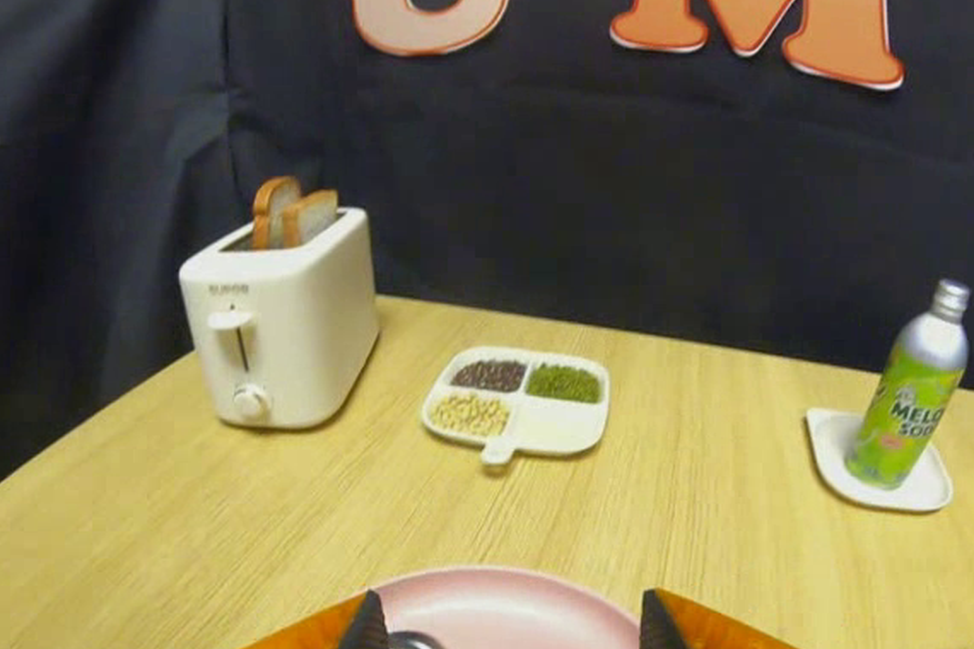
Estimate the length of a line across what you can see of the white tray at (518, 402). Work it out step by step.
Actual size ≈ 16.5 cm
Opposite edges: (426, 398), (606, 418)
Size in the image = √((606 − 426)² + (418 − 398)²) = 181 px
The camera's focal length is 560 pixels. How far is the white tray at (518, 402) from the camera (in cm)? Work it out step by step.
Depth = focal length × actual size ÷ size in the image = 560 × 16.5 ÷ 181 = 51.0 cm
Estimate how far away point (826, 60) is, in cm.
48.4
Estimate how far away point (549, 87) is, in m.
0.640
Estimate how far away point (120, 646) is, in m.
0.246
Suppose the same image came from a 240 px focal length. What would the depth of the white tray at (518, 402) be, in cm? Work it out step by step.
Depth = focal length × actual size ÷ size in the image = 240 × 16.5 ÷ 181 = 21.9 cm
